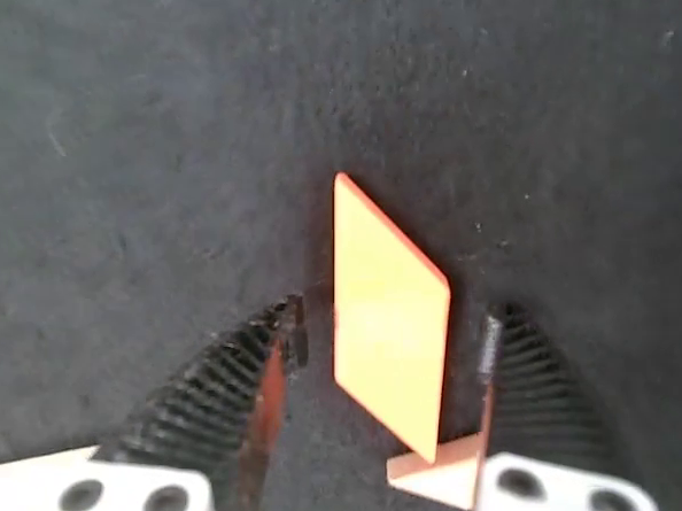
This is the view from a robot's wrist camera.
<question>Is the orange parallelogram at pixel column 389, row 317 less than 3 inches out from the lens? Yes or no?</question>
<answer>no</answer>
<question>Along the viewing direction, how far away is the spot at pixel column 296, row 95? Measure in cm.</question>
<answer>11.1 centimeters</answer>
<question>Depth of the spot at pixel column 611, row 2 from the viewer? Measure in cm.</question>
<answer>9.9 centimeters</answer>
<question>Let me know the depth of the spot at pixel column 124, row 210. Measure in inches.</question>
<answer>4.9 inches</answer>
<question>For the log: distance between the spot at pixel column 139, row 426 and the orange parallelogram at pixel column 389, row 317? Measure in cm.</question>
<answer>5.9 centimeters</answer>
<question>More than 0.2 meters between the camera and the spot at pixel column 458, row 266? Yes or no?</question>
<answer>no</answer>
